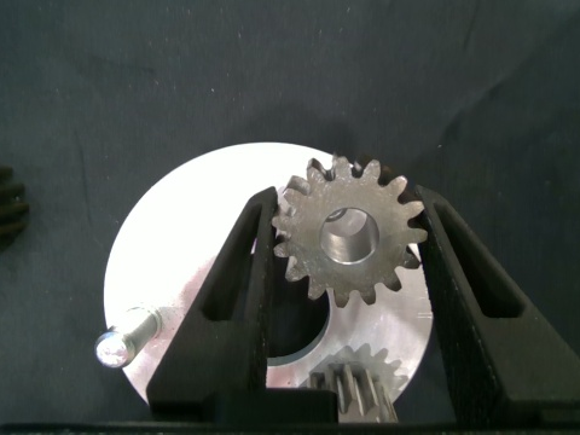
[request] Where along the depth axis is the white disc seen at [177, 230], counting from the camera? Use a full sentence. It may not be in the frame, in which case answer 'not visible'.
[reply] In this image, the depth of the white disc seen at [177, 230] is roughly 16.2 cm.
